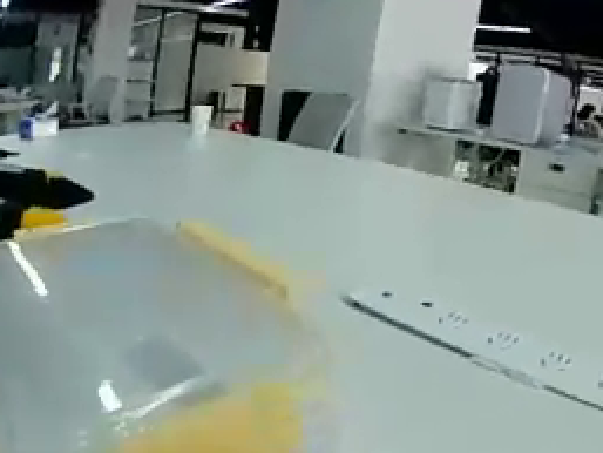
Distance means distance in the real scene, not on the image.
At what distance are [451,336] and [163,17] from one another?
305.88 inches

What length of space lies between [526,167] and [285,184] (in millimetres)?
1724

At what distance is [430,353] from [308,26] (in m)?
3.201

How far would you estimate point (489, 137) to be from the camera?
2351mm

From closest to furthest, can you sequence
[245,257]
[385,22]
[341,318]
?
[245,257]
[341,318]
[385,22]

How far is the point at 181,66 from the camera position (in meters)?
7.031

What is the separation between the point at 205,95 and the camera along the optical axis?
6997 millimetres

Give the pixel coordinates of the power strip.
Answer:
[519, 360]

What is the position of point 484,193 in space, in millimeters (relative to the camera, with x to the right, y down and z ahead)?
(341, -64, 880)

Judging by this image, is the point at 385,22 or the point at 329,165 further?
the point at 385,22

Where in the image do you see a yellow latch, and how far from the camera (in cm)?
[179, 444], 12.4 cm

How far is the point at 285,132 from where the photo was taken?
9.996ft

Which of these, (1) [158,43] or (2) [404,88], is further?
(1) [158,43]

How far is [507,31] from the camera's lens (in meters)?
5.240

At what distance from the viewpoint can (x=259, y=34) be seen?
3.703 metres

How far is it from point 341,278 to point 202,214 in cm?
25.7

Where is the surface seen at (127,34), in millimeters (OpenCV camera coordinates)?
(-3032, -2943, 7205)

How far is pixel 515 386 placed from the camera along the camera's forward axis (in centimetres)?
26.9

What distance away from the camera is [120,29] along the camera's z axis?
7.092 metres
